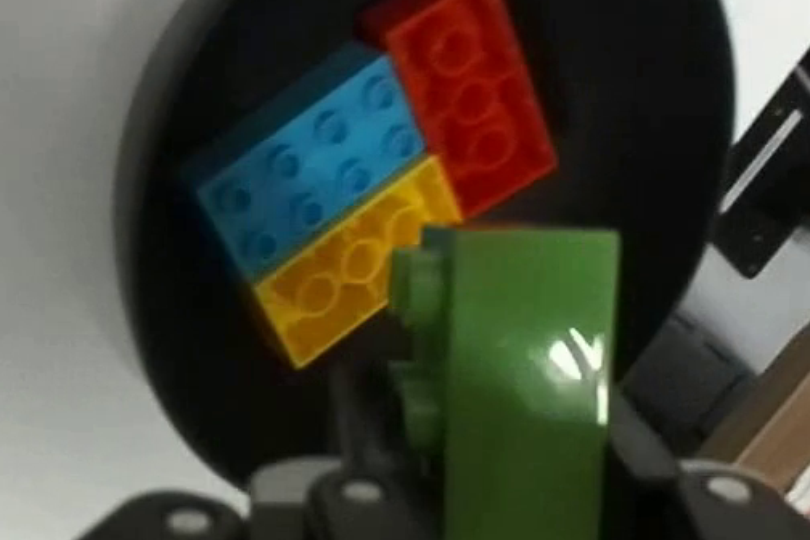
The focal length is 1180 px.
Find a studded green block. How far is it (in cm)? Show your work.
Position in the image: (532, 436)
Edge pixels: (422, 456), (603, 467)
Apparent size = sqrt((603 - 422)^2 + (467 - 456)^2) = 181 px
Physical size: about 2.3 cm
Distance from the camera = focal length * physical size / apparent size = 1180 * 2.3 / 181 = 15.0 cm
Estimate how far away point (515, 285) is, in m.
0.148
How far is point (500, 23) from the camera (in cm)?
30.3
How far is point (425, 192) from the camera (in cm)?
32.3
